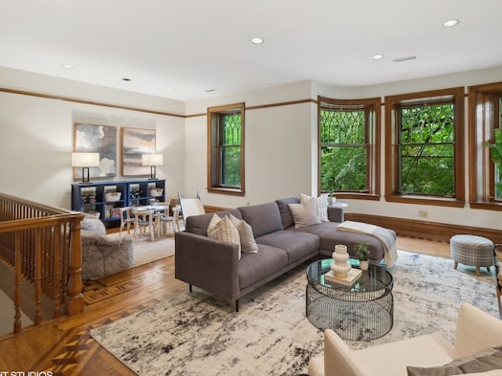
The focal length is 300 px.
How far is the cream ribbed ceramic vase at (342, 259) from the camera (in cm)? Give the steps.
Opposite edges: (343, 244), (339, 277)
True size ≈ 28.3 cm
Size in the image = √((343 − 339)² + (277 − 244)²) = 33 px
Depth = focal length × true size / size in the image = 300 × 28.3 / 33 = 257.3 cm
